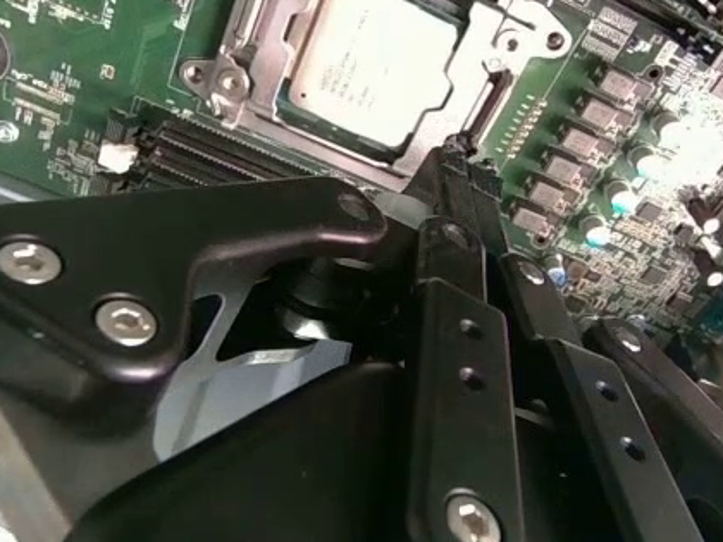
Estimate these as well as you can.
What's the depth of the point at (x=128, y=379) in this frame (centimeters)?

7.0 cm.

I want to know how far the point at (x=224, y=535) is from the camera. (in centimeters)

6.3 cm.

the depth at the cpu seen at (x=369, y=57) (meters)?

0.193 m.

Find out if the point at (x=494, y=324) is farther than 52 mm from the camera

Yes.

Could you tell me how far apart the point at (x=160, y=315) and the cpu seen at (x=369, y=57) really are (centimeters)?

13.7 cm.

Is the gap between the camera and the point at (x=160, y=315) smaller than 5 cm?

No.

